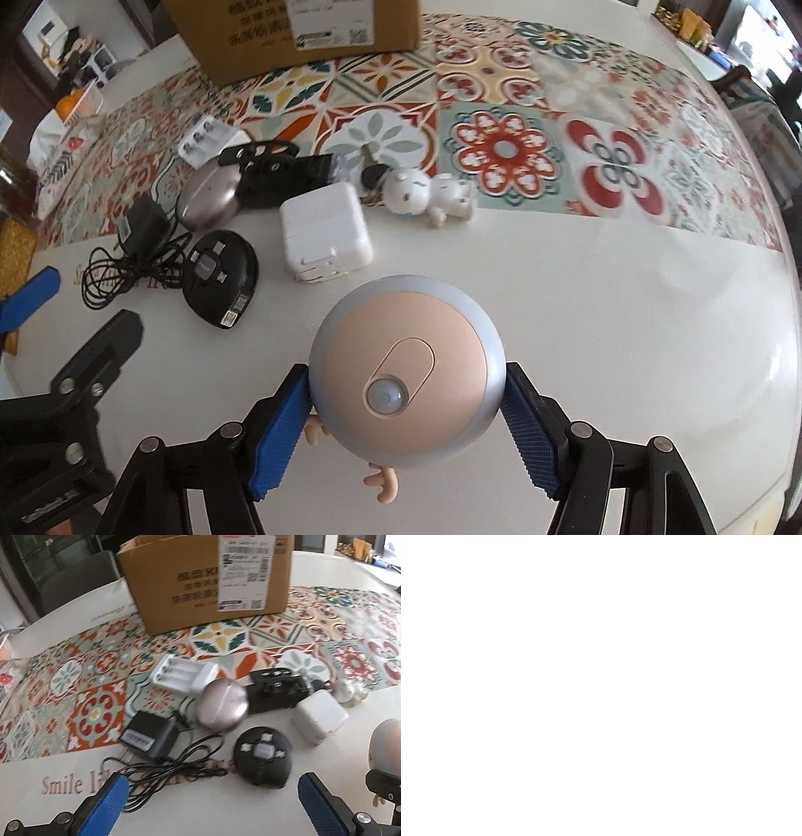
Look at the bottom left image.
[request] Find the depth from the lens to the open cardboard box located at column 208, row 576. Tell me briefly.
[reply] Close to 240 millimetres.
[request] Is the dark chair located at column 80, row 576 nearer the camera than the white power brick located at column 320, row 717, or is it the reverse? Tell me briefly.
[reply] Should be the white power brick.
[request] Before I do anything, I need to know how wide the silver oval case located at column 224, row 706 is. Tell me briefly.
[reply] Looks like 50 millimetres.
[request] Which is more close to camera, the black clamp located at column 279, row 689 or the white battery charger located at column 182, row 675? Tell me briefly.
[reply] The black clamp is closer to the camera.
